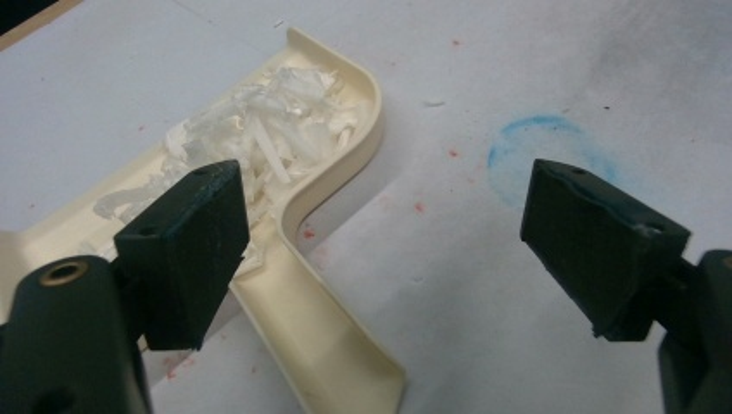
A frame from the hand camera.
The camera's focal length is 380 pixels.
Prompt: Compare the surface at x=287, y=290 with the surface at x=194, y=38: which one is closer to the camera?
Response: The surface at x=287, y=290.

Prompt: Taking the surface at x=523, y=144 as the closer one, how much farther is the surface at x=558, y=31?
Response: 0.028 meters.

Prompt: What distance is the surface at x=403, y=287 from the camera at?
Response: 0.134 meters.

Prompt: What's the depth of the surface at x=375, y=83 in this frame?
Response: 0.160 meters.

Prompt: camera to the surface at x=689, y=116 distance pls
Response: 0.144 meters.

